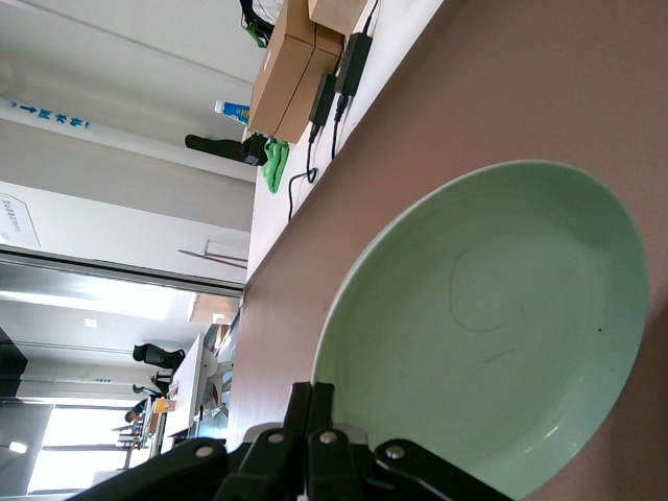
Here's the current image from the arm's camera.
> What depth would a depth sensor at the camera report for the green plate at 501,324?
Approximately 0.6 ft
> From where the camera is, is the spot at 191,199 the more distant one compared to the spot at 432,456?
Yes
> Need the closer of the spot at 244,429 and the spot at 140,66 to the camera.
The spot at 244,429
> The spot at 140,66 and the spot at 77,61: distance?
Approximately 1.1 ft
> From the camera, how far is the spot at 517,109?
Approximately 1.1 ft
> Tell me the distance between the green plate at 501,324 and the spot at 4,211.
Approximately 10.4 ft
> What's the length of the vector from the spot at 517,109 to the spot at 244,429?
Approximately 3.0 ft
